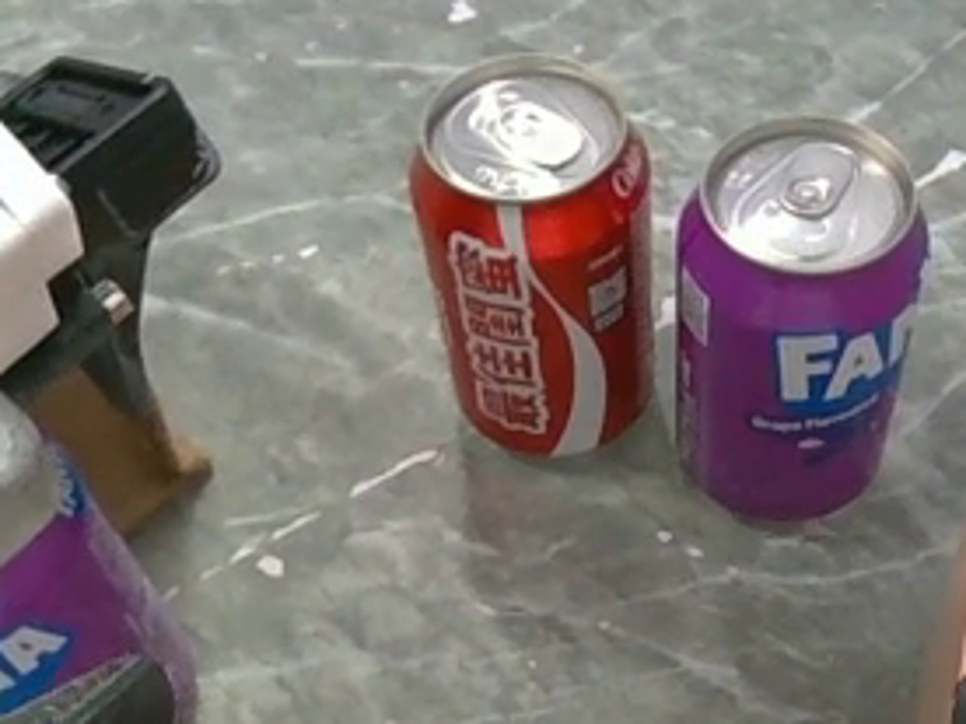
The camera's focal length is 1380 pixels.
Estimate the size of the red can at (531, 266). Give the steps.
Actual span ≈ 11.6 cm
Opposite edges: (526, 57), (537, 452)
Span in the image = √((537 - 526)² + (452 - 57)²) = 395 px
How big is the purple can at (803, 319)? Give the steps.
Actual span ≈ 11.8 cm
Opposite edges: (803, 120), (803, 519)
Span in the image = 519 - 120 = 399 px
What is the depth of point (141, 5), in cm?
56.6
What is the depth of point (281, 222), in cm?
50.0
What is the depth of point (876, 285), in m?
0.34
